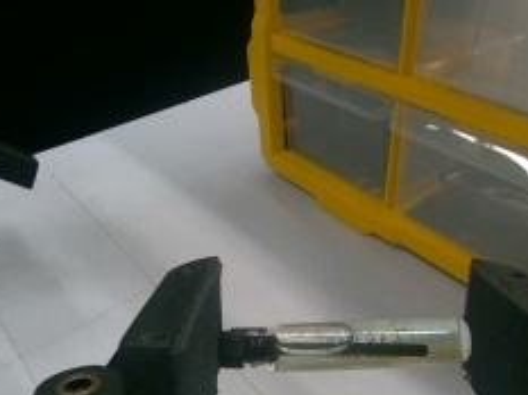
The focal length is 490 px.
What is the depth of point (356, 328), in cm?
8.5
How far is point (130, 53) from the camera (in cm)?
117.4
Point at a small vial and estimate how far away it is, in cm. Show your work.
Pixel: (363, 341)
Opposite edges: (220, 350), (467, 340)
Size in pixels = √((467 - 220)² + (350 - 340)²) = 247 px
Physical size ≈ 4.3 cm
Depth = focal length · physical size / size in pixels = 490 · 4.3 / 247 = 8.5 cm
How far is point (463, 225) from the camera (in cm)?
30.9
